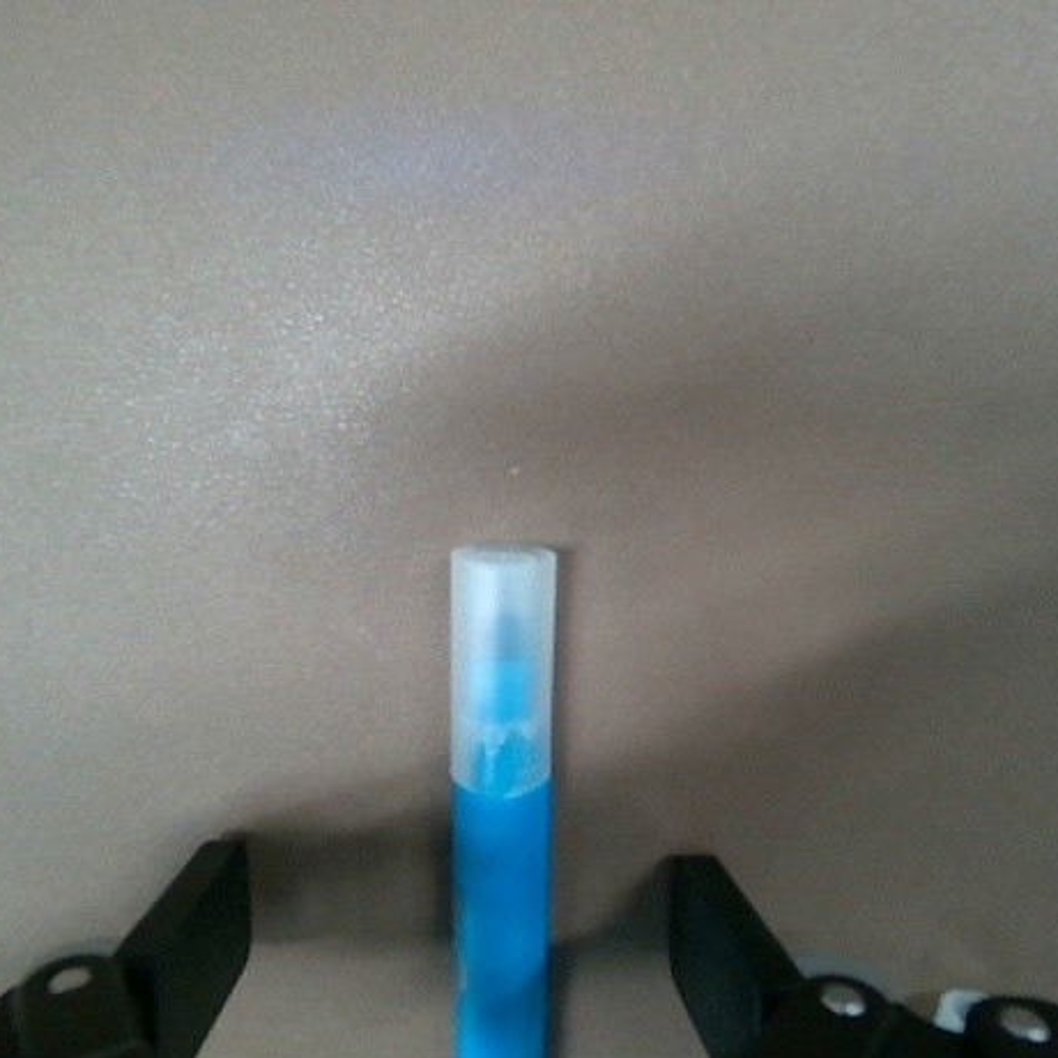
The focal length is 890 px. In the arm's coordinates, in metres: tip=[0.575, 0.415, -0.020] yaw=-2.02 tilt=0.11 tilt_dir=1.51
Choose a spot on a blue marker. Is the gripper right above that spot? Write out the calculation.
Blue marker: at (504, 875)
Spot straight below the gripper: (469, 879)
Gap right in the image ≈ 0.010 m
Gap up in the image ≈ 0.015 m
Image right, in the arm's axes = (cos(yaw), sin(yaw)) = (cos(-2.02), sin(-2.02)) = (-0.434, -0.901)
Image up, in the arm's axes = (-sin(yaw), cos(yaw)) = (0.901, -0.434)
Move = gap right * image right + gap up * image up = 0.010 * (-0.434, -0.901) + 0.015 * (0.901, -0.434) = (0.009, -0.016) m
Goal = tip + move = (0.575, 0.415) + (0.009, -0.016) = (0.584, 0.399) m
Length of the move = sqrt(0.009^2 + (-0.016)^2) = 0.018 m
Lined up (within 0.02 m)? 0.018 < 0.02, so yes
